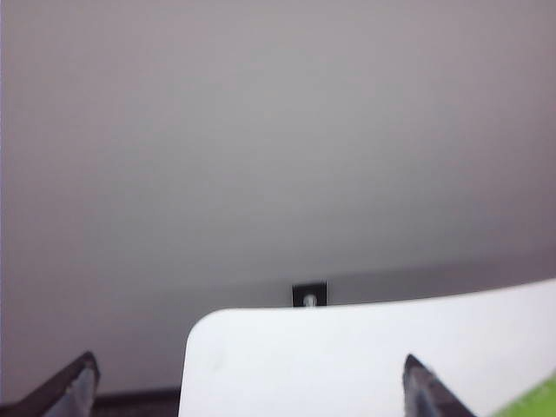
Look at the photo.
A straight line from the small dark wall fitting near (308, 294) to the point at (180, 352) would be 37.8 cm long.
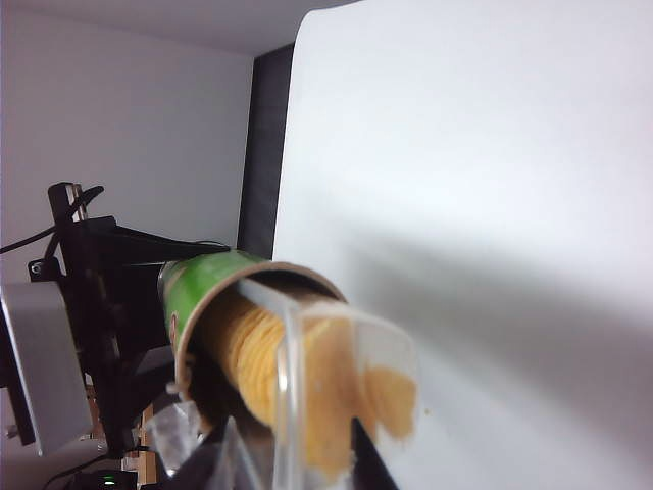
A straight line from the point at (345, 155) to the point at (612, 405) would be 29.9 cm long.
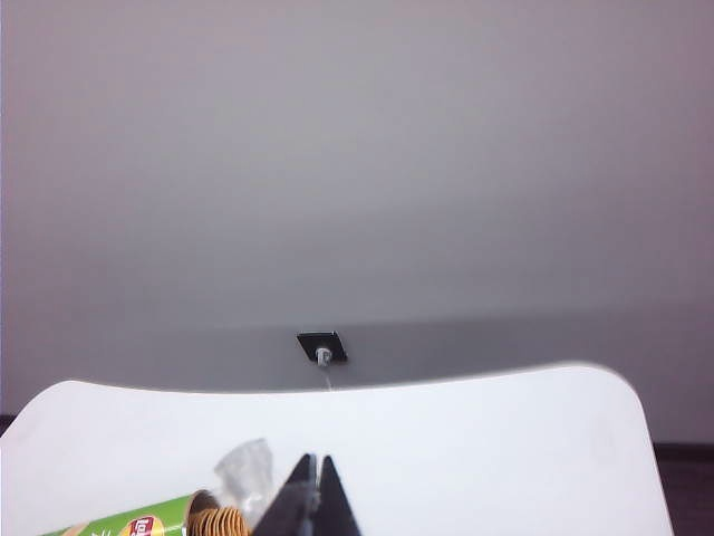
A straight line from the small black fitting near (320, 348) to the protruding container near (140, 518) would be 64.0 cm long.
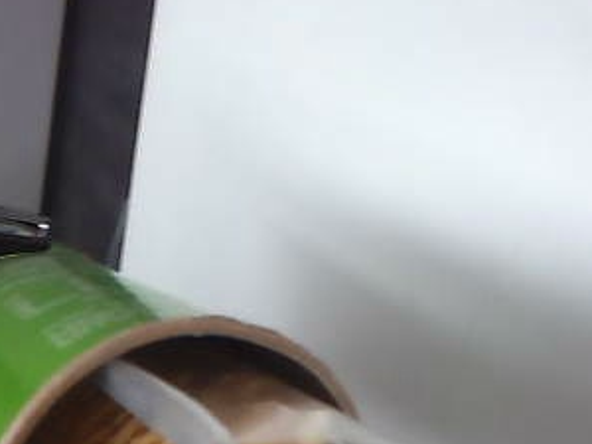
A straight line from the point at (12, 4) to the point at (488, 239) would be 258.0 cm long.
